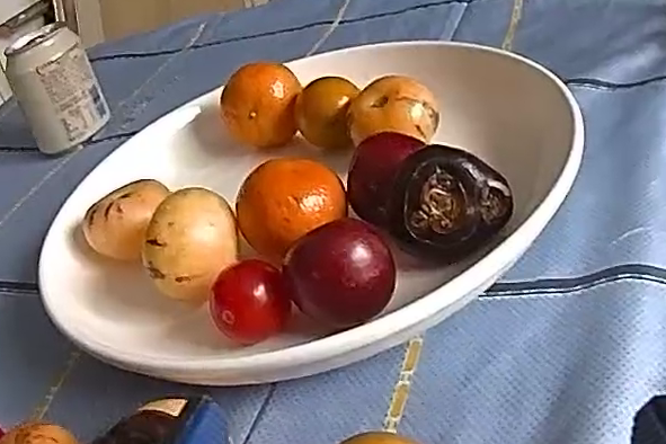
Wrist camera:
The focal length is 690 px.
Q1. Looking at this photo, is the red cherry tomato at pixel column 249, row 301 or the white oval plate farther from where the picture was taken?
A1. Of the red cherry tomato at pixel column 249, row 301 and the white oval plate, the more remote from the camera is the white oval plate.

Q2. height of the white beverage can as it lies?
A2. The white beverage can stands 83 mm high.

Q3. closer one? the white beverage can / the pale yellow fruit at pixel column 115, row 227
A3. Of the white beverage can and the pale yellow fruit at pixel column 115, row 227, nearest the camera position is the pale yellow fruit.

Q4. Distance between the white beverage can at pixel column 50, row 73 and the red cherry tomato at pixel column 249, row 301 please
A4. The direct distance between the white beverage can at pixel column 50, row 73 and the red cherry tomato at pixel column 249, row 301 works out to 322 mm.

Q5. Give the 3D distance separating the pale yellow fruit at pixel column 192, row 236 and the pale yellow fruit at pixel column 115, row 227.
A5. The distance of the pale yellow fruit at pixel column 192, row 236 from the pale yellow fruit at pixel column 115, row 227 is about 64 mm.

